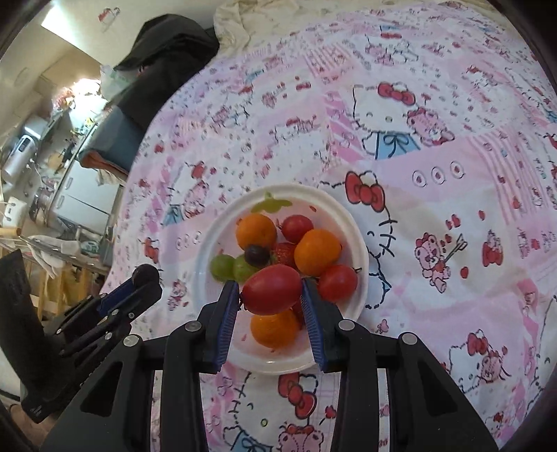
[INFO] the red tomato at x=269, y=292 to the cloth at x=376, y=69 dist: 13 inches
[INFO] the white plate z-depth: 9 inches
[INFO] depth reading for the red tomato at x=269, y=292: 5 inches
